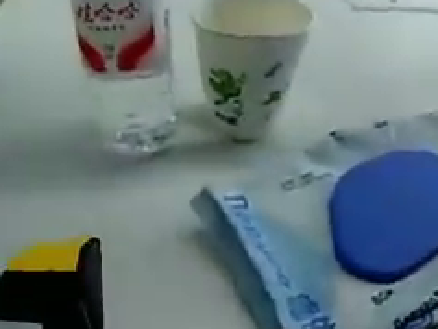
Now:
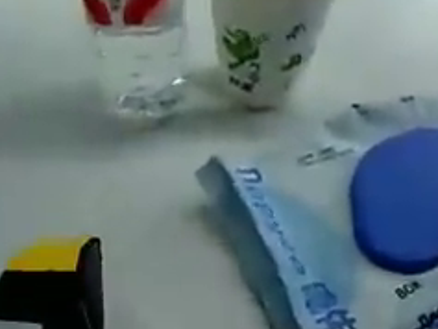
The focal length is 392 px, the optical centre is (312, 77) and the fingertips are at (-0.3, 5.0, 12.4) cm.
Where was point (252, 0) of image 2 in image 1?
[233, 45]
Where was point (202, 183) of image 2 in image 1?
[196, 211]
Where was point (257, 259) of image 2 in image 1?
[247, 276]
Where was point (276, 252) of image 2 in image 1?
[263, 269]
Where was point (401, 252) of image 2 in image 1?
[376, 263]
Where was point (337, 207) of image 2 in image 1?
[317, 227]
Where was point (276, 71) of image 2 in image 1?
[257, 105]
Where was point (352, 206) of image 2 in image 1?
[330, 224]
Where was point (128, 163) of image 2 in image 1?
[126, 193]
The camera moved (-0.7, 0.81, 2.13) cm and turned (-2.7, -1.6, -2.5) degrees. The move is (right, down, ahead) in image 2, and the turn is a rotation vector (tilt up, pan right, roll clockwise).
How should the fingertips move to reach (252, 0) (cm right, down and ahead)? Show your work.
Same point in image 1: (233, 45)
Lens distortion: small
With the camera's turn undone = (233, 45) rotated by (2.7, 1.6, 2.5) degrees = (246, 23)
Shift in y = 23 - 0 = 23 px
Pixels from centre = 23 - 77 = -54 px
Depth = (focal length * move down - pixels from centre * move ahead) / shift = (392 * 0.81 - (-54) * 2.13) / 23 = (317.52 - (-115.02)) / 23 = 432.54 / 23 = 18.8 cm
Right of the camera = (x - centre x) * depth / focal length = (252 - 312) * 18.8 / 392 = -2.9 cm
Down from the camera = (y - centre y) * depth / focal length = (0 - 77) * 18.8 / 392 = -3.7 cm
From the fingertips = (right, down, depth) - fingertips = (-2.9, -3.7, 18.8) - (-0.3, 5.0, 12.4) = (-2.6, -8.7, 6.4) cm
Between the fingers? no
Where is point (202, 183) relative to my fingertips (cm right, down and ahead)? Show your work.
Same point in image 1: (196, 211)
Lens distortion: too large to triangulate
Estimated depth: about 17.5 cm
Right of the camera: about -5.2 cm
Down from the camera: about 5.0 cm
From the fingertips = (right, down, depth) - fingertips = (-5.2, 5.0, 17.5) - (-0.3, 5.0, 12.4) = (-4.9, 0.0, 5.1) cm
Between the fingers? no
